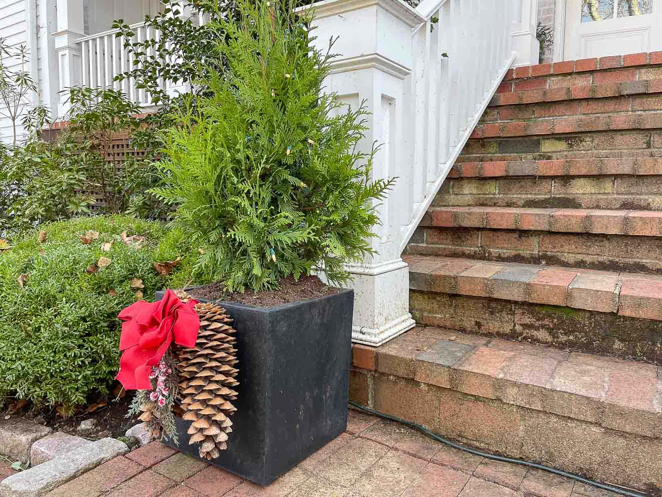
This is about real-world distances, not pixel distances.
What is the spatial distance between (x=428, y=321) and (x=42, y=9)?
25.3ft

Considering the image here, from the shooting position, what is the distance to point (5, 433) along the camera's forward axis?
6.16 feet

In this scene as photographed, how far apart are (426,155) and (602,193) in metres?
0.99

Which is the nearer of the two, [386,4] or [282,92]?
[282,92]

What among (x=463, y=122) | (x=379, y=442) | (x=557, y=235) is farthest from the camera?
(x=463, y=122)

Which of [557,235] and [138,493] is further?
[557,235]

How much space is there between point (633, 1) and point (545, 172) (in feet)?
11.6

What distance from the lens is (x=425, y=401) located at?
1.73m

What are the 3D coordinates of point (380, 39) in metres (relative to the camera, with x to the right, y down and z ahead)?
(0.18, -0.75, 1.72)

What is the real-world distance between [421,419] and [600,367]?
644 mm

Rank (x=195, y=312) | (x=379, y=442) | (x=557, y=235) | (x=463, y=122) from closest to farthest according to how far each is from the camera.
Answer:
(x=195, y=312) < (x=379, y=442) < (x=557, y=235) < (x=463, y=122)

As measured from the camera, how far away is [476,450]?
1.61m

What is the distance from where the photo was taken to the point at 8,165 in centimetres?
389

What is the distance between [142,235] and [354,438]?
1.62 m

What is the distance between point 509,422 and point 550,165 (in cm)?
155

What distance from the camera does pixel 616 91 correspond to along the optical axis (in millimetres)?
2955

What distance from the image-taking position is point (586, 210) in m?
2.39

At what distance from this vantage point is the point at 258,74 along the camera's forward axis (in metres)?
1.43

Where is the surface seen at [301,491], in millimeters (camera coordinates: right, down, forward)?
(-85, 696, 1371)

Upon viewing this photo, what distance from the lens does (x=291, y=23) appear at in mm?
1626

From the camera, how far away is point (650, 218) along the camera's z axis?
6.75ft

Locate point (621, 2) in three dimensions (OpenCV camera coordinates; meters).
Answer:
(2.93, -2.48, 4.82)
